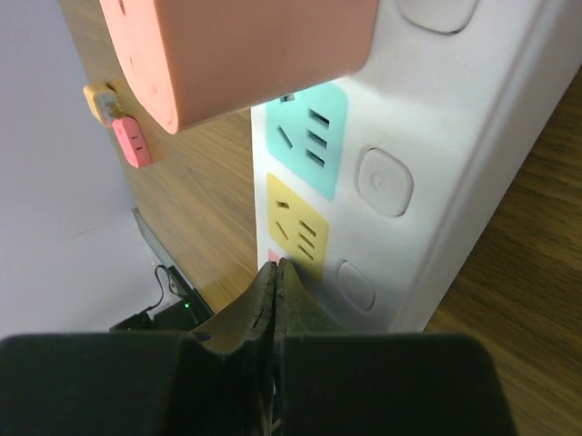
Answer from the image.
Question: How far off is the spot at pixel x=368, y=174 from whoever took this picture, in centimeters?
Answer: 9.4 cm.

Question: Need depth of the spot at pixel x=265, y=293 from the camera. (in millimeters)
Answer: 102 mm.

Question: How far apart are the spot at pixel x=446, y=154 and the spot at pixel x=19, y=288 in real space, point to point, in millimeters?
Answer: 822 mm.

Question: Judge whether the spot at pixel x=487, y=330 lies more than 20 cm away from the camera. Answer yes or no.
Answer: No.

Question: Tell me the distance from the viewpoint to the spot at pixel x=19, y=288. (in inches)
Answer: 26.4 in.

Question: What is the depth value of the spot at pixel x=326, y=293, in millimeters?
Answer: 131 mm.

